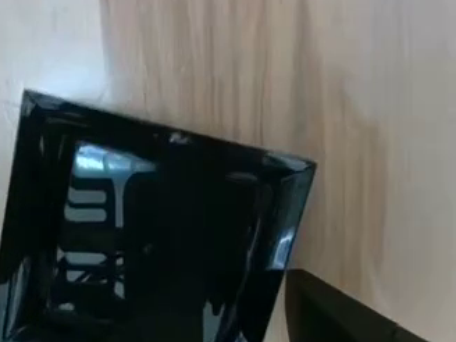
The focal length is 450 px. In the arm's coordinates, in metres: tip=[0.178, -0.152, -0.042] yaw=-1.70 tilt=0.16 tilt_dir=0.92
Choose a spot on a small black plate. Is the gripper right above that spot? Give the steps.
Small black plate: at (149, 202)
Spot straight below the gripper: (247, 293)
Gap right in the image ≈ -0.022 m
Gap up in the image ≈ 0.023 m
Image right, in the arm's axes = (cos(yaw), sin(yaw)) = (cos(-1.70), sin(-1.70)) = (-0.129, -0.992)
Image up, in the arm's axes = (-sin(yaw), cos(yaw)) = (0.992, -0.129)
Move = gap right · image right + gap up · image up = -0.022 · (-0.129, -0.992) + 0.023 · (0.992, -0.129) = (0.026, 0.019) m
Target = tip + move = (0.178, -0.152) + (0.026, 0.019) = (0.204, -0.133) m
Distance to move = √(0.026² + 0.019²) = 0.032 m
Lined up (within 0.02 m)? 0.032 ≥ 0.02, so no
